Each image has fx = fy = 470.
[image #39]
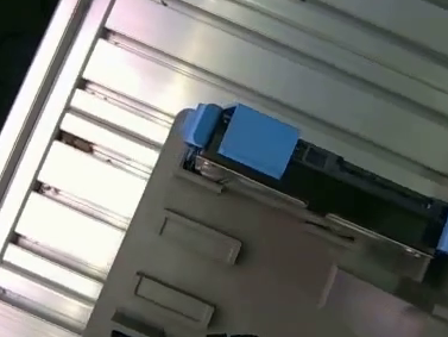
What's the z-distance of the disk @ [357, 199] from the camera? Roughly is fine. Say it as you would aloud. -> One hundred eighty-three millimetres.
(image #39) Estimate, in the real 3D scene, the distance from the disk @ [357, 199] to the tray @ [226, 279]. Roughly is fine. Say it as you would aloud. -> One hundred sixty-one millimetres.
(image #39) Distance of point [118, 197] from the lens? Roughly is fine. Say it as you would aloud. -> Three hundred thirty-one millimetres.
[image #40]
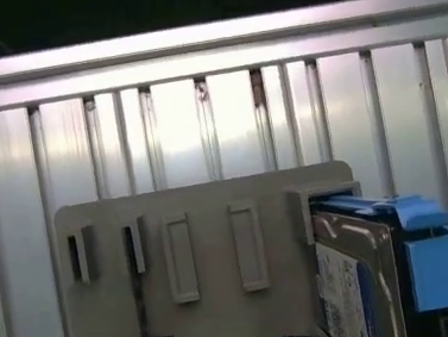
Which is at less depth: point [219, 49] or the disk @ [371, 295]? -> The disk @ [371, 295].
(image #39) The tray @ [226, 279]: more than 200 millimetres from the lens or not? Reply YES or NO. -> YES.
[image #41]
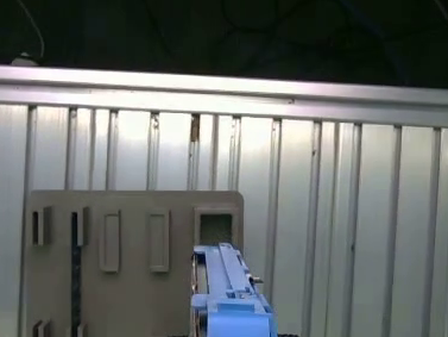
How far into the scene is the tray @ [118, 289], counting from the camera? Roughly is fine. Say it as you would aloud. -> Four hundred forty-three millimetres.
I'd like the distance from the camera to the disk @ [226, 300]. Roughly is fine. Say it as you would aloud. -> One hundred thirty-six millimetres.
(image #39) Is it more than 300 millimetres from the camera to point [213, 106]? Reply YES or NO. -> NO.
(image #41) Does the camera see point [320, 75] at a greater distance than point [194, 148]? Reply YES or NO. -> YES.
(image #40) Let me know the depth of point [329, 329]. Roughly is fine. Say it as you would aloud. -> Two hundred ninety-five millimetres.
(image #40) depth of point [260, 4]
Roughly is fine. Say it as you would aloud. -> One thousand one hundred eighty-two millimetres.
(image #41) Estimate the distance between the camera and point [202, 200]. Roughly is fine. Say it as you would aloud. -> Four hundred fifty millimetres.
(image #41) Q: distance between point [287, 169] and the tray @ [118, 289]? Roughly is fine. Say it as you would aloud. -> One hundred ninety-nine millimetres.
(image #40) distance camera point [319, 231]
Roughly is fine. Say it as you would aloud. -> Two hundred eighty-two millimetres.
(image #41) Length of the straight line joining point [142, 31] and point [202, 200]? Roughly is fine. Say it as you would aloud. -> Nine hundred forty-six millimetres.
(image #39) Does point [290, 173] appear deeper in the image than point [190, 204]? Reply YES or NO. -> NO.
